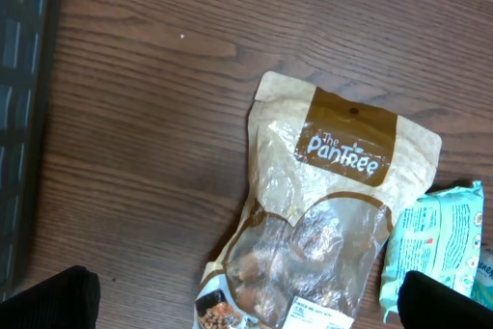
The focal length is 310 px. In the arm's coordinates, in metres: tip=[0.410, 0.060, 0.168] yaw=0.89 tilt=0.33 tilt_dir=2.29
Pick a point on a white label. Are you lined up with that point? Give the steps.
White label: at (315, 324)
Where the gripper would land: (231, 187)
Error right in the picture ≈ 0.067 m
Error up in the picture ≈ -0.104 m
Picture right, in the arm's axes = (cos(yaw), sin(yaw)) = (cos(0.89), sin(0.89)) = (0.629, 0.777)
Picture up, in the arm's axes = (-sin(yaw), cos(yaw)) = (-0.777, 0.629)
Move = error right · picture right + error up · picture up = 0.067 · (0.629, 0.777) + (-0.104) · (-0.777, 0.629) = (0.123, -0.013) m
New position = tip + move = (0.410, 0.060) + (0.123, -0.013) = (0.533, 0.047) m
Distance to move = √(0.123² + (-0.013)²) = 0.124 m
Lined up (within 0.02 m)? 0.124 ≥ 0.02, so no
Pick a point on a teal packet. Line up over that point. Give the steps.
Teal packet: at (435, 236)
Where the gripper would land: (231, 187)
Error right in the picture ≈ 0.166 m
Error up in the picture ≈ -0.035 m
Picture right, in the arm's axes = (cos(yaw), sin(yaw)) = (cos(0.89), sin(0.89)) = (0.629, 0.777)
Picture up, in the arm's axes = (-sin(yaw), cos(yaw)) = (-0.777, 0.629)
Move = error right · picture right + error up · picture up = 0.166 · (0.629, 0.777) + (-0.035) · (-0.777, 0.629) = (0.132, 0.107) m
New position = tip + move = (0.410, 0.060) + (0.132, 0.107) = (0.542, 0.167) m
Distance to move = √(0.132² + 0.107²) = 0.170 m
Lined up already (within 0.02 m)? 0.170 ≥ 0.02, so no
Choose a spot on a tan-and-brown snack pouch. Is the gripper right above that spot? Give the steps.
Tan-and-brown snack pouch: at (343, 158)
Where the gripper would land: (231, 187)
Error right in the picture ≈ 0.083 m
Error up in the picture ≈ 0.028 m
Picture right, in the arm's axes = (cos(yaw), sin(yaw)) = (cos(0.89), sin(0.89)) = (0.629, 0.777)
Picture up, in the arm's axes = (-sin(yaw), cos(yaw)) = (-0.777, 0.629)
Move = error right · picture right + error up · picture up = 0.083 · (0.629, 0.777) + 0.028 · (-0.777, 0.629) = (0.030, 0.082) m
New position = tip + move = (0.410, 0.060) + (0.030, 0.082) = (0.440, 0.142) m
Distance to move = √(0.030² + 0.082²) = 0.087 m
Lined up (within 0.02 m)? 0.087 ≥ 0.02, so no
